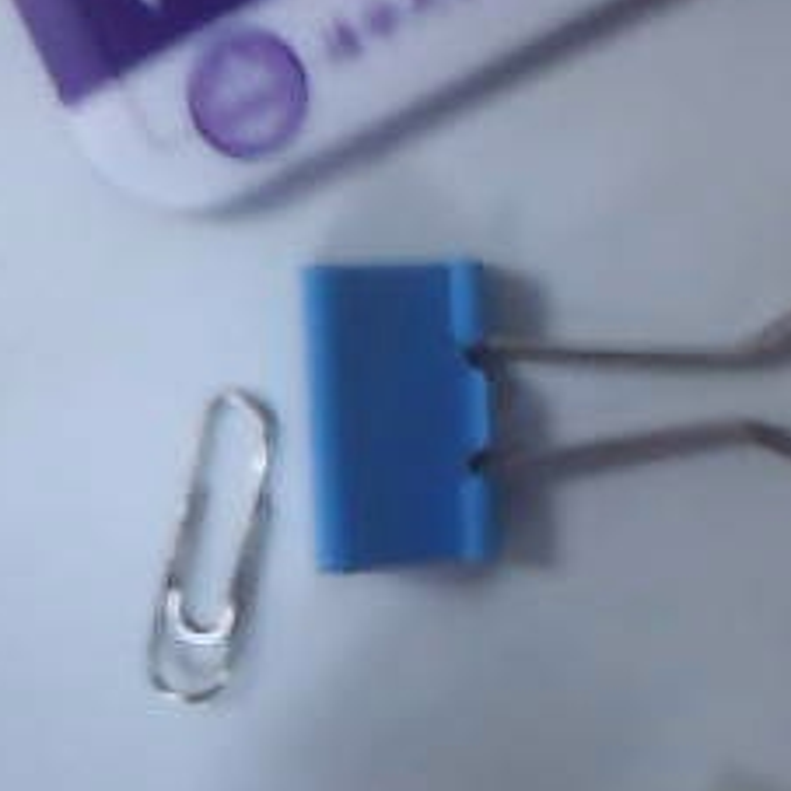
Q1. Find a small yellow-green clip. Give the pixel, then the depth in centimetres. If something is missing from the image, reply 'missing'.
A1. missing

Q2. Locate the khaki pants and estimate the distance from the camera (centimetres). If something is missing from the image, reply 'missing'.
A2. missing

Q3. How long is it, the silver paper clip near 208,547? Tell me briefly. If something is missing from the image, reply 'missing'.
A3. At its longest, the silver paper clip near 208,547 measures roughly 2.9 cm.

